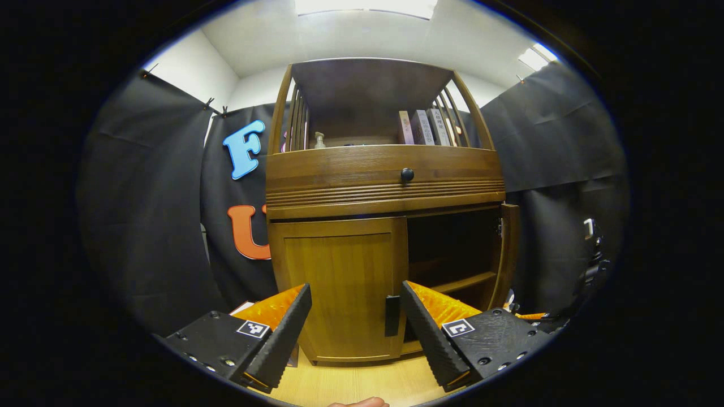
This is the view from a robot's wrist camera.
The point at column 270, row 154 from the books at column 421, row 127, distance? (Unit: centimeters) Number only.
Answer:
51.0
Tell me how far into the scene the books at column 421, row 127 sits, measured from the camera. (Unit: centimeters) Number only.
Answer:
56.5
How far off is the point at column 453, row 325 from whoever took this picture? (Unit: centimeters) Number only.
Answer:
6.3
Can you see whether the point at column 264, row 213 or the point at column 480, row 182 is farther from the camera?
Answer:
point at column 264, row 213
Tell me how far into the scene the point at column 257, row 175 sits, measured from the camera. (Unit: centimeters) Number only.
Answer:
70.7
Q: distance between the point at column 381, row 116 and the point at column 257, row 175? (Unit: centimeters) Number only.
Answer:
63.0
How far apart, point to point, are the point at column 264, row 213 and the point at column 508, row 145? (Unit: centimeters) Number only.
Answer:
131.7
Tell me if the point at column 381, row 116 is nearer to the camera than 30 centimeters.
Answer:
No
